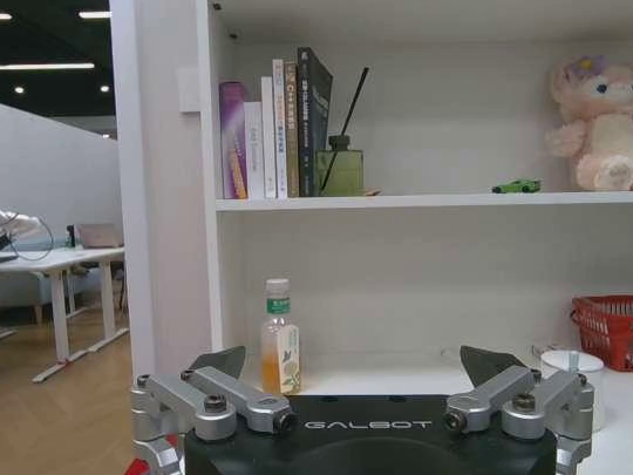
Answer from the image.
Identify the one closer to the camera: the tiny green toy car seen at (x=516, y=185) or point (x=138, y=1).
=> The tiny green toy car seen at (x=516, y=185)
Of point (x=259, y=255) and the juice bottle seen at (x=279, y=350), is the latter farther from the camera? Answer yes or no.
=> No
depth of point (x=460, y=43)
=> 97.5 cm
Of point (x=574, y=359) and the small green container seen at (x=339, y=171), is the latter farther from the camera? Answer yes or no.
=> Yes
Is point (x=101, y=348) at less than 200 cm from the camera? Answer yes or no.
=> No
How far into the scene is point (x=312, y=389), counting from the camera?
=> 83.5 cm
